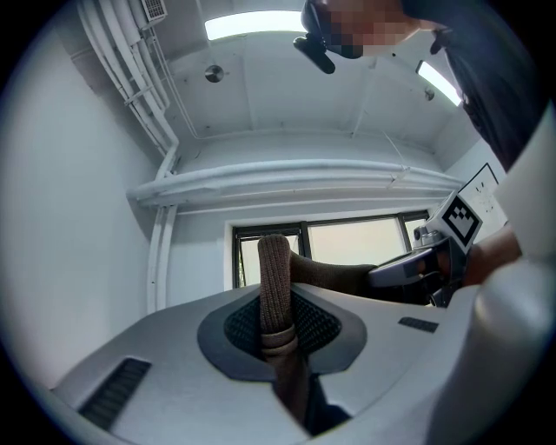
Operator: Can you tell how far the spot at [291, 211] is from the camera?
Robot: around 1.50 meters
Operator: Work out how far the spot at [360, 235] is from the camera's viewpoint.
Robot: around 1.74 meters
Operator: distance the spot at [291, 211] and the spot at [283, 149]
Robot: around 0.92 meters
Operator: From where this photo was taken, how far away is the spot at [283, 149]?
Robot: around 1.69 meters
Operator: what is distance between the spot at [221, 251] and the spot at [192, 242]
Robot: around 0.42 meters
Operator: The spot at [193, 116] or the spot at [168, 249]: which one is farther away from the camera?
Robot: the spot at [193, 116]
